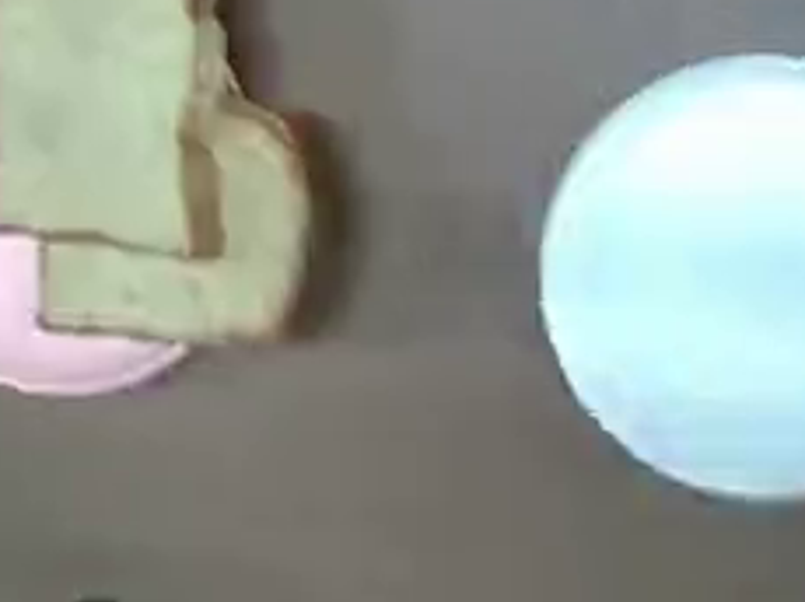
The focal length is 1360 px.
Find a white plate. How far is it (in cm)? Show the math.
Location: (768, 274)
Endpoints: (768, 57), (768, 498)
Size in the image = 498 - 57 = 441 px
Real size ~ 18.6 cm
Distance = focal length * real size / size in the image = 1360 * 18.6 / 441 = 57.4 cm
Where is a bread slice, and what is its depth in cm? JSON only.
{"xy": [106, 47], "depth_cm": 55.9}
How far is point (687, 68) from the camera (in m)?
0.574
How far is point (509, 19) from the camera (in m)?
0.584
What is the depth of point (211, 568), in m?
0.636
